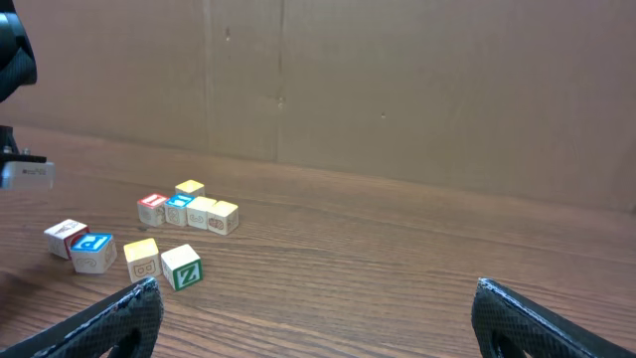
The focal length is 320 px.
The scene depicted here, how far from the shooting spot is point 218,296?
0.33 m

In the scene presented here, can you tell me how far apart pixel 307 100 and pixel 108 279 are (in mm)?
410

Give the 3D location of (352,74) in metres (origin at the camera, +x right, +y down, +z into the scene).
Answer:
(0.064, -0.179, 0.559)

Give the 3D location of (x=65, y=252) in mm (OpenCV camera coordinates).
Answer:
(-276, 82, 352)

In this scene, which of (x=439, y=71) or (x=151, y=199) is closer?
(x=151, y=199)

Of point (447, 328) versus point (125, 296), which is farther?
point (447, 328)

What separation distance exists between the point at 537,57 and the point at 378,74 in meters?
0.25

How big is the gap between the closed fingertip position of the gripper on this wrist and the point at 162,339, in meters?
0.25

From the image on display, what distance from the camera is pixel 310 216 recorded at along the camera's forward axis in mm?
480

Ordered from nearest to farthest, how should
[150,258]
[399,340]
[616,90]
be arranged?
[399,340]
[150,258]
[616,90]

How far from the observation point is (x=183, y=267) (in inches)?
12.72

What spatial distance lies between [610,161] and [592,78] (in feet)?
0.50

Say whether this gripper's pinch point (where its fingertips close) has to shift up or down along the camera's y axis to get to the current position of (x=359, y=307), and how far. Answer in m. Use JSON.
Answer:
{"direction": "down", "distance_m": 0.098}

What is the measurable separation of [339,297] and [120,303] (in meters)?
0.29

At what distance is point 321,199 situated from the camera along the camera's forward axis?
0.53m

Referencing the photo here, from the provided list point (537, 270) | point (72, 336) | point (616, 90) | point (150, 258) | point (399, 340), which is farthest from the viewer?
point (616, 90)

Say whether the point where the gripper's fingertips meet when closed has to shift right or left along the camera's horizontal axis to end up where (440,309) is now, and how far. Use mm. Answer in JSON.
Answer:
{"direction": "right", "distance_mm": 131}

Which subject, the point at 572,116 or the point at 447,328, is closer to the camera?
the point at 447,328

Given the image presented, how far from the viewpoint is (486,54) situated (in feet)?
1.68

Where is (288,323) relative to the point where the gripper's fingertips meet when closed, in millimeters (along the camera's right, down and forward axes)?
(-25, 103, 210)

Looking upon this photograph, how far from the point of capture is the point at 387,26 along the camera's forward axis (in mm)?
520

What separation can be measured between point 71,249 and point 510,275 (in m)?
0.50

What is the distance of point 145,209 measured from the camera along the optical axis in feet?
1.38

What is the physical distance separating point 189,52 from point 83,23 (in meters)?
0.22

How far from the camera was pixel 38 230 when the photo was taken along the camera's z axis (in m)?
0.40

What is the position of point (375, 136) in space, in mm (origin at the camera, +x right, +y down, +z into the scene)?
(111, -75, 596)

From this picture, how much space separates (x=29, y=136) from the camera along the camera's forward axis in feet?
2.19
